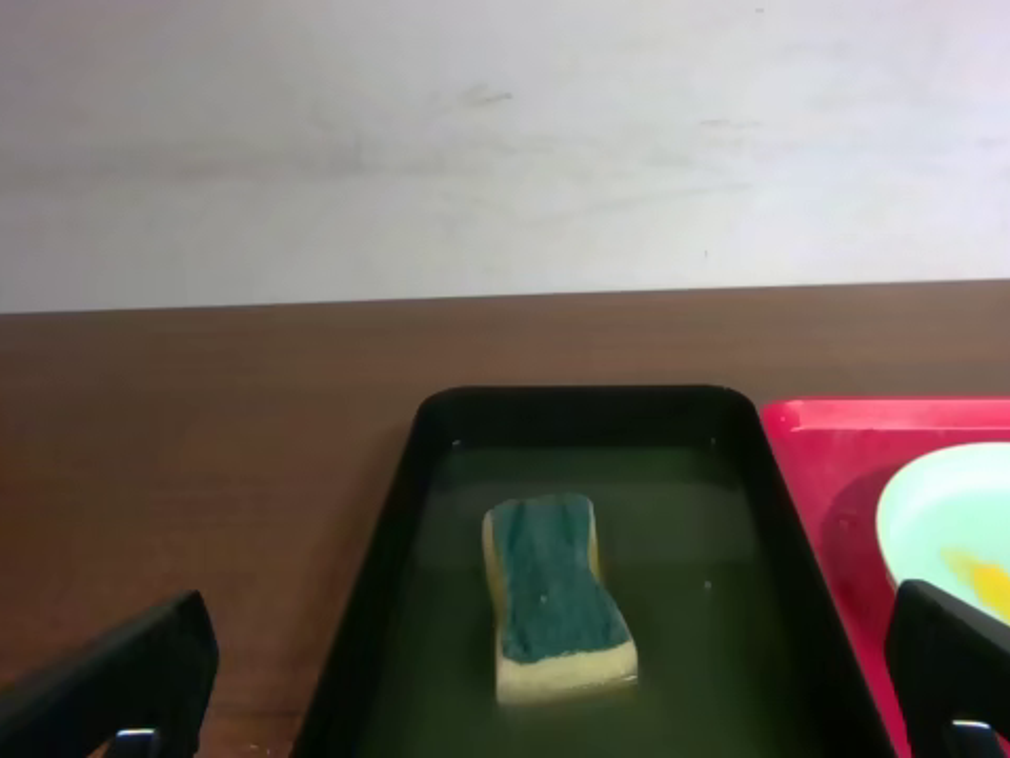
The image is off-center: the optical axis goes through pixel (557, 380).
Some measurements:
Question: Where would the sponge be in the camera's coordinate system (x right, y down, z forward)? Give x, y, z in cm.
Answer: (0.4, 9.8, 25.8)

